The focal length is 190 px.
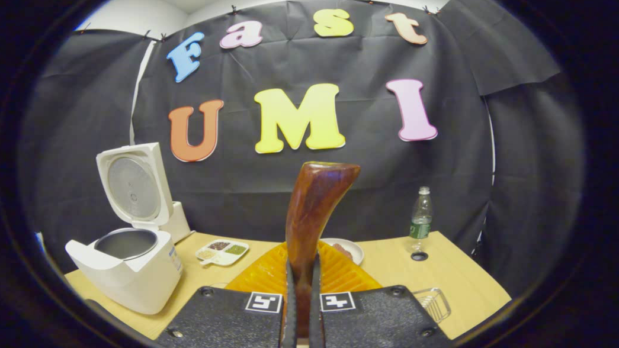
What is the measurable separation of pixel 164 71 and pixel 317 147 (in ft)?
3.146

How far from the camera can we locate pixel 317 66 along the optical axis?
0.708 metres

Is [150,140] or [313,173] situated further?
[150,140]

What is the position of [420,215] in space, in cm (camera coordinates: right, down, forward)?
(32.2, 13.8, 47.3)

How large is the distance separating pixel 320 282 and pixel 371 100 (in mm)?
762

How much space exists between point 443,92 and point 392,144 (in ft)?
1.317

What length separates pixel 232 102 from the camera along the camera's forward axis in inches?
28.65

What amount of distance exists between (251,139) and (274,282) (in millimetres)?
739

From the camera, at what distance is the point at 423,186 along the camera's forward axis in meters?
0.671

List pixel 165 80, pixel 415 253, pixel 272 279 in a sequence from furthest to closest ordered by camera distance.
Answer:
pixel 165 80 → pixel 415 253 → pixel 272 279

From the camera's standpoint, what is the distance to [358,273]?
93 millimetres

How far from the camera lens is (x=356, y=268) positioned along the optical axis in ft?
0.323

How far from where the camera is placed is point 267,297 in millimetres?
67

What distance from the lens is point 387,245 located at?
1.842 feet

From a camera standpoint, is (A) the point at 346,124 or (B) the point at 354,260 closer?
(B) the point at 354,260

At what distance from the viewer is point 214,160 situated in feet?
2.443

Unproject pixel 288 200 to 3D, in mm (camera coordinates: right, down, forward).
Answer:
(-83, 125, 761)

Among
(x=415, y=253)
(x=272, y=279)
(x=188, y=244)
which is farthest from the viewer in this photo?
(x=188, y=244)

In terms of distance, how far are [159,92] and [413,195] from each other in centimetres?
134.3

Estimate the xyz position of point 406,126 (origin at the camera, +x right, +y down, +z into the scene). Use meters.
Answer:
(0.387, -0.209, 0.659)

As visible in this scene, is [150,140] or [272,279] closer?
[272,279]

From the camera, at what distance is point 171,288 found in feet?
0.881

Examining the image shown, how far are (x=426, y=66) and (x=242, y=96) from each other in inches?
34.06
